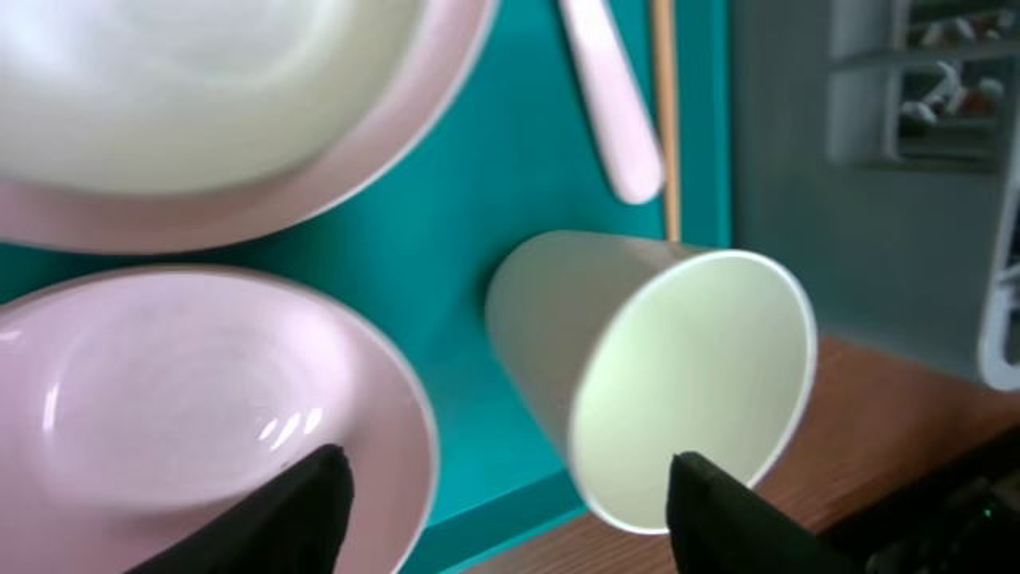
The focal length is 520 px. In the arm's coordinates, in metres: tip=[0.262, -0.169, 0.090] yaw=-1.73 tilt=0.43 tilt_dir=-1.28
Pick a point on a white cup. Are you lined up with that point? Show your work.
White cup: pixel (654, 334)
Going straight down, the gripper lands at: (404, 314)
Offset right in the image ~ 0.080 m
Offset up in the image ~ -0.005 m
Image right, in the arm's axes = (cos(yaw), sin(yaw)) = (cos(-1.73), sin(-1.73)) = (-0.159, -0.987)
Image up, in the arm's axes = (-sin(yaw), cos(yaw)) = (0.987, -0.159)
Move = offset right * image right + offset up * image up = 0.080 * (-0.159, -0.987) + (-0.005) * (0.987, -0.159) = (-0.018, -0.078) m
Goal = tip + move = (0.262, -0.169) + (-0.018, -0.078) = (0.244, -0.247) m
Distance to move = sqrt((-0.018)**2 + (-0.078)**2) = 0.080 m
Lined up (within 0.02 m)? 0.080 >= 0.02, so no
